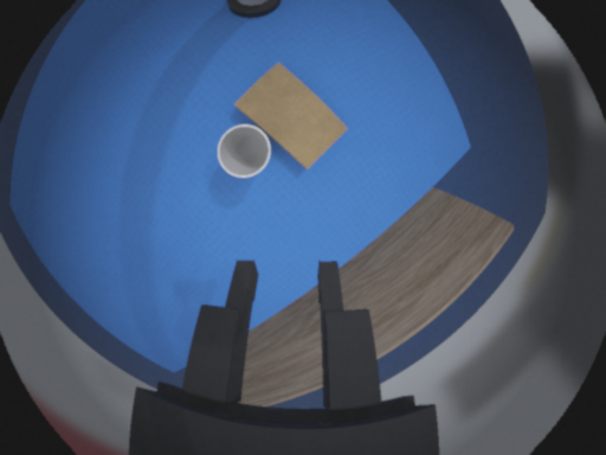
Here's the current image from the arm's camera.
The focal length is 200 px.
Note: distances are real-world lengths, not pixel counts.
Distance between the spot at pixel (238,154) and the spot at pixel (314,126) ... 12.0 centimetres
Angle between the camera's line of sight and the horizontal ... 64°
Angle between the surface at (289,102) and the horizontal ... 0°
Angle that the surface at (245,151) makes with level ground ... 1°
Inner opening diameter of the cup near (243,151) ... 5.5 centimetres
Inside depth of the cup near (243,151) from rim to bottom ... 8.3 centimetres
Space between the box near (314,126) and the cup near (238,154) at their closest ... 0.7 centimetres
